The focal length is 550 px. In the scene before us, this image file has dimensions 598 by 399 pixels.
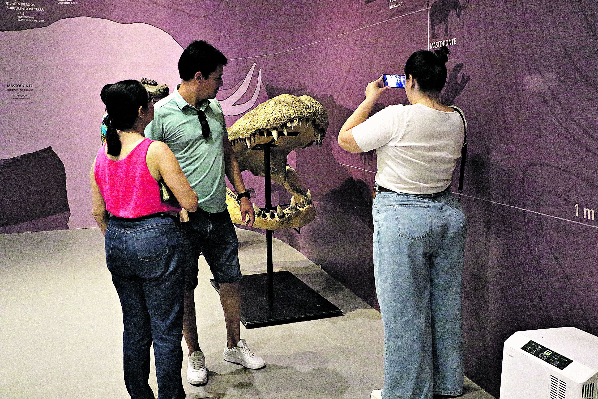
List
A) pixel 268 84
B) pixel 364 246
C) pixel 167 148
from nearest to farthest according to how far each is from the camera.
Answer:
pixel 167 148 → pixel 364 246 → pixel 268 84

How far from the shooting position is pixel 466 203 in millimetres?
2711

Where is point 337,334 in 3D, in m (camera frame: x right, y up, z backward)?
(0.24, -0.83, -3.39)

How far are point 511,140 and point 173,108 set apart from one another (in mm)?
1518

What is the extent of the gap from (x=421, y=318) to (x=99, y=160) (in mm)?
1458

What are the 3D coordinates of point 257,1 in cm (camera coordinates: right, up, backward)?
(-44, 213, -592)

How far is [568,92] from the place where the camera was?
2.04m

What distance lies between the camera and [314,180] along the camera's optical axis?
16.0 ft

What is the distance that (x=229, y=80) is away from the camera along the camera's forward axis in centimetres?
624

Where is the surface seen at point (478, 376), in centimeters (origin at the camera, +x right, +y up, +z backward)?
(89, -87, -270)

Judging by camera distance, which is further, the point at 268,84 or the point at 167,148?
the point at 268,84

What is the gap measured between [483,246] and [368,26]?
1788 millimetres

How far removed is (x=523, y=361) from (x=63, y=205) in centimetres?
567

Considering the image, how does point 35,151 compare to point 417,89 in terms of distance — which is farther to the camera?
point 35,151

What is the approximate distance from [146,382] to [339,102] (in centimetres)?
266

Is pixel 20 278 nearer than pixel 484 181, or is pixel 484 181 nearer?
pixel 484 181

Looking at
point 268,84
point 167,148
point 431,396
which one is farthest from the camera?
point 268,84

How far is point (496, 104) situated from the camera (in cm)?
243

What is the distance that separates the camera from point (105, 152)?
2.01 metres

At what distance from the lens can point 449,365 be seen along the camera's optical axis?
8.10 feet

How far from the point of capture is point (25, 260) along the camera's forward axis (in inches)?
201

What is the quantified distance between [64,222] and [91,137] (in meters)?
1.03

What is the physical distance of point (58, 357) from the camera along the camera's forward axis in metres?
3.14
